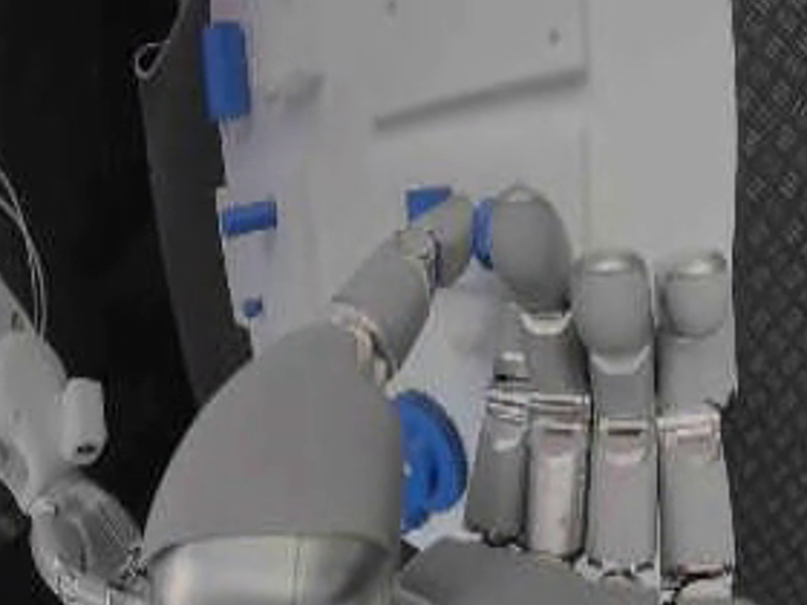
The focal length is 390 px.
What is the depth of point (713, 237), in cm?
11.1
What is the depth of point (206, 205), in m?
0.373
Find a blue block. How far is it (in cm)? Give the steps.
Location: (223, 44)
Opposite edges: (222, 21), (229, 118)
Size in the image = sqrt((229 - 222)^2 + (118 - 21)^2) = 97 px
Actual size: about 6.2 cm
Distance from the camera = focal length * actual size / size in the image = 390 * 6.2 / 97 = 24.9 cm
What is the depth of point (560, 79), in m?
0.129
